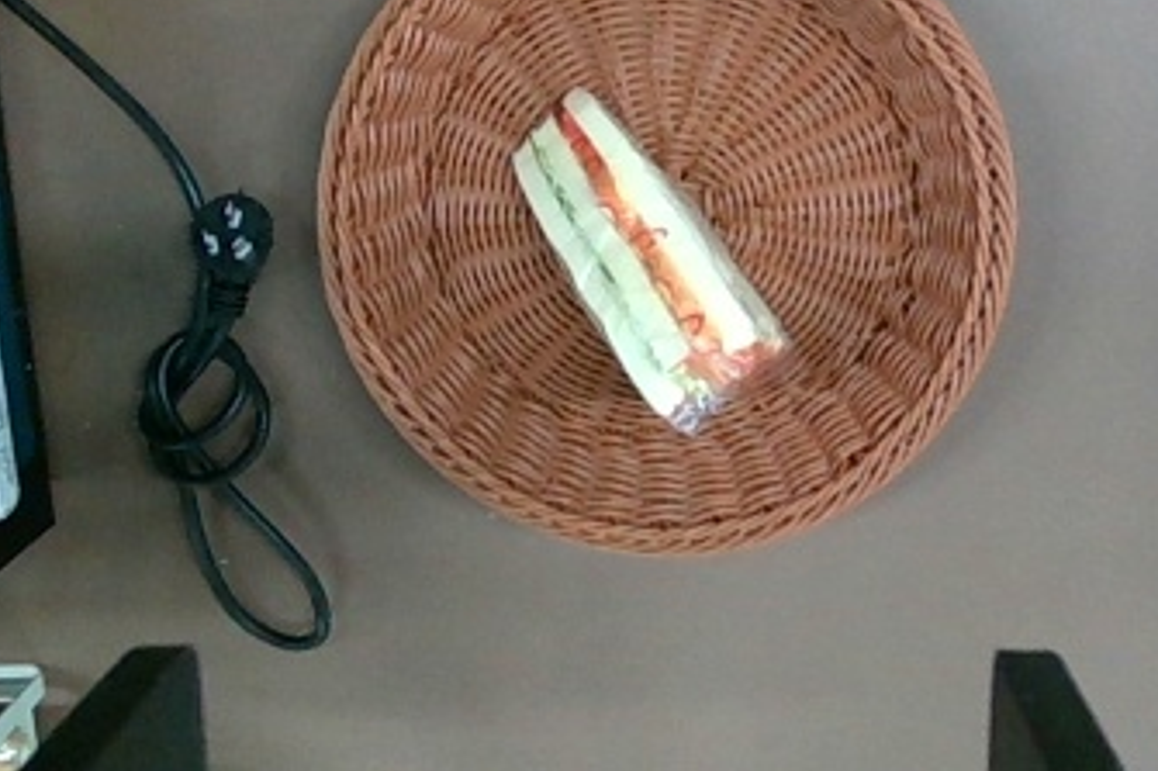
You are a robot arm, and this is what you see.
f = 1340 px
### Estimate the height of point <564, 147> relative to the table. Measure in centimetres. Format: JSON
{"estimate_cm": 4.7}

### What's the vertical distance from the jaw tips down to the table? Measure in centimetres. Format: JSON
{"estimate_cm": 45.6}

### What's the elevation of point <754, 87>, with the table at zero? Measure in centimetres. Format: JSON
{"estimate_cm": 1.8}

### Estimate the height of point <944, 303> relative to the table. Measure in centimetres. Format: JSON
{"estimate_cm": 4.2}

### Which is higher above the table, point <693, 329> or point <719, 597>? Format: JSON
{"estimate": "point <693, 329>"}

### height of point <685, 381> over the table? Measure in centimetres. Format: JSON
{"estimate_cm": 12.8}

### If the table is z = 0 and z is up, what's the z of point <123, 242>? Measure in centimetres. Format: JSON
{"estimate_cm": 0.0}

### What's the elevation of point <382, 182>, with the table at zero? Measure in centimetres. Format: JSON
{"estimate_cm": 3.8}

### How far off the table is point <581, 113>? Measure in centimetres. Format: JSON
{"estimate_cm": 4.2}

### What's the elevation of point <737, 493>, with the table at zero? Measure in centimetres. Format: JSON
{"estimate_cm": 4.0}

